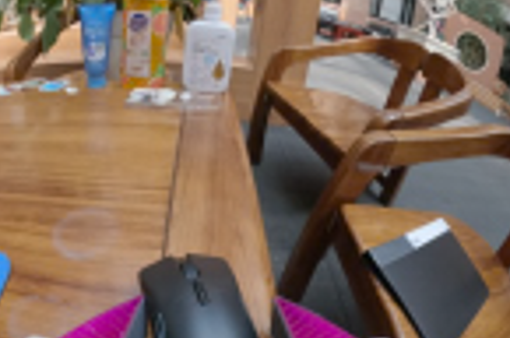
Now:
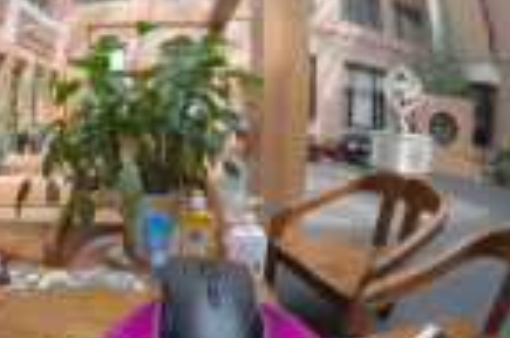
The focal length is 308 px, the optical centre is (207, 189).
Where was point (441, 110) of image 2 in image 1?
[471, 33]
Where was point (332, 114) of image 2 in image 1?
[359, 2]
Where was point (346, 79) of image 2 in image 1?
out of view
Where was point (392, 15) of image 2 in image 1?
out of view
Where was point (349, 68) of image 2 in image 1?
out of view
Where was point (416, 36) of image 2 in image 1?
out of view
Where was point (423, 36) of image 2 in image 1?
out of view
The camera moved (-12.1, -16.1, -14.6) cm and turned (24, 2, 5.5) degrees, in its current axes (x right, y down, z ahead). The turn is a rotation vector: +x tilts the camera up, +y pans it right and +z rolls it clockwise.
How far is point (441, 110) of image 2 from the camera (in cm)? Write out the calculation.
Same point in image 1: (471, 33)
Lens distortion: too large to triangulate
Depth ≈ 555.5 cm
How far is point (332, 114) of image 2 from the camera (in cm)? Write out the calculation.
Same point in image 1: (359, 2)
Lens distortion: too large to triangulate
Depth ≈ 708.6 cm
